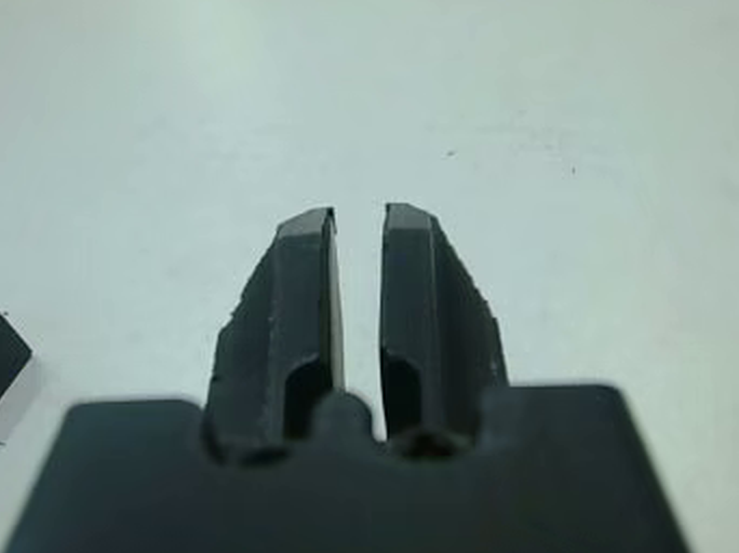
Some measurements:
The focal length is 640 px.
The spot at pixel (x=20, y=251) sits 0.27 meters from the camera.
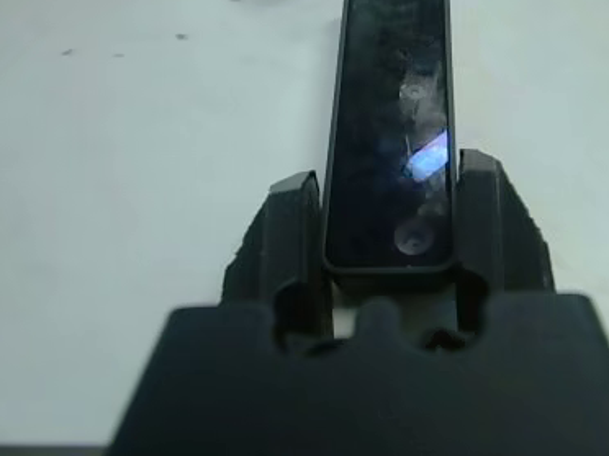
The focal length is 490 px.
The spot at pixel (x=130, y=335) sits 0.11 meters from the camera.
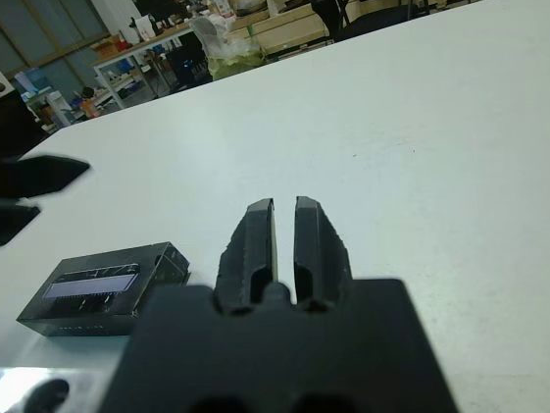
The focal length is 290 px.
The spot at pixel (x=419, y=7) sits 1.97 meters from the camera.
